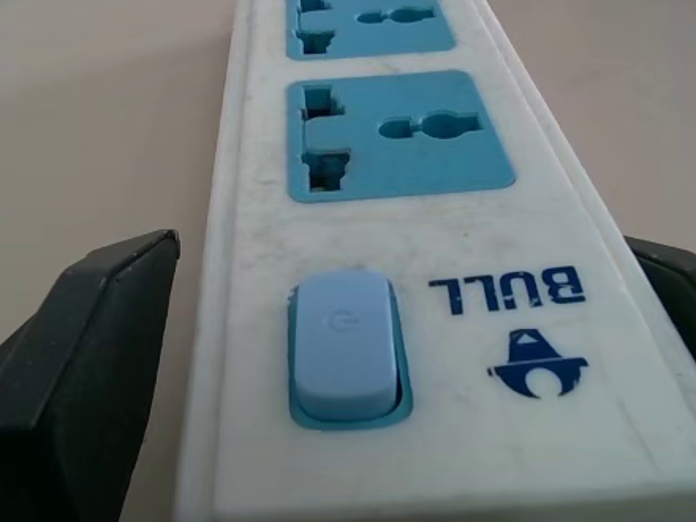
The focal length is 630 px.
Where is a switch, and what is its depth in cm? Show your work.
Pixel: (344, 367)
Endpoints: (293, 347), (394, 344)
Size in the image = sqrt((394 - 293)**2 + (347 - 344)**2) = 101 px
Physical size ~ 1.1 cm
Distance = focal length * physical size / size in the image = 630 * 1.1 / 101 = 6.9 cm
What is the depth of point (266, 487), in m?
0.061
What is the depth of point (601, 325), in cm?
7.1
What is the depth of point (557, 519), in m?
0.061
